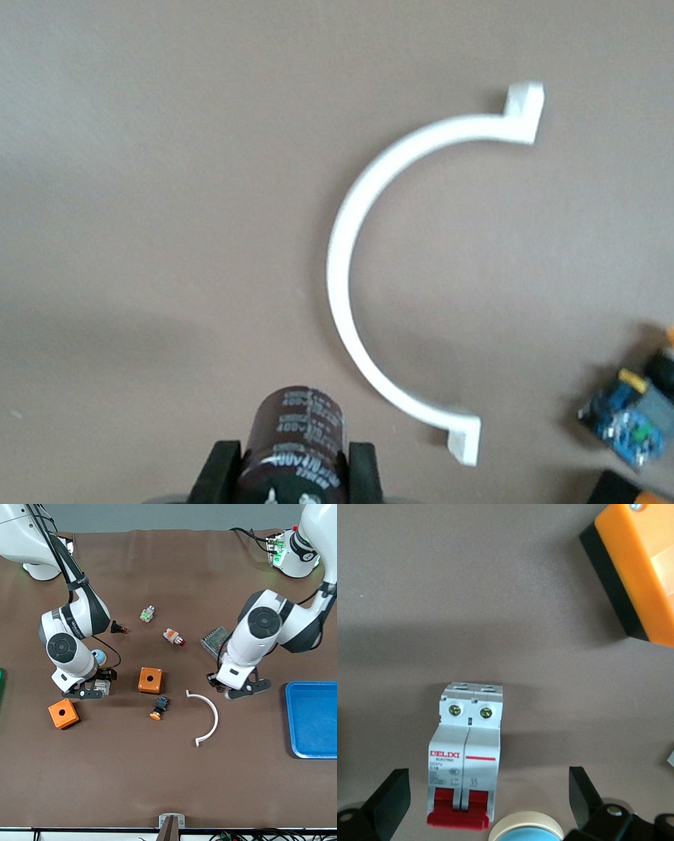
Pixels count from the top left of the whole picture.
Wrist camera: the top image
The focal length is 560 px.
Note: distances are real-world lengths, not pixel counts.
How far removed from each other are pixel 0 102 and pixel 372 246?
19.9 cm

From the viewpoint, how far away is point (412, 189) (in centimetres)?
30.0

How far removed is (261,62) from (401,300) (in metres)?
0.14

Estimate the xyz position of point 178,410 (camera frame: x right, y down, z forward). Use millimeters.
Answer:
(-85, 85, 291)

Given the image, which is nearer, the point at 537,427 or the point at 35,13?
the point at 35,13

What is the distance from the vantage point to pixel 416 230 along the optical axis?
302 millimetres

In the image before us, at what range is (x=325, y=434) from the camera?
0.495ft

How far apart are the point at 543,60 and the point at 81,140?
9.66 inches

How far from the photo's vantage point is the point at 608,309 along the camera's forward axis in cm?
31.9

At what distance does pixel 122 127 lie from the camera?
28.0 centimetres

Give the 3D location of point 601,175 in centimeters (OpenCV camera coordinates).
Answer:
(14.8, -4.3, 31.4)

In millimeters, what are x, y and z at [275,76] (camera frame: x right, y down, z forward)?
(-32, -90, 288)

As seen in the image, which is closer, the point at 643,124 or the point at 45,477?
the point at 45,477

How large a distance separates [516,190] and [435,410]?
12.7 centimetres

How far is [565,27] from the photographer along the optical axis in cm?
30.6

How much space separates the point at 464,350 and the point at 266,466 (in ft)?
0.65

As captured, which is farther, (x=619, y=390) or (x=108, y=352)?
(x=619, y=390)

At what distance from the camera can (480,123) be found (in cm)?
28.3

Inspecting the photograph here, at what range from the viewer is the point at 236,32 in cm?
28.5

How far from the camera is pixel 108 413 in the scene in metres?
0.29

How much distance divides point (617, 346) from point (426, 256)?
128 millimetres
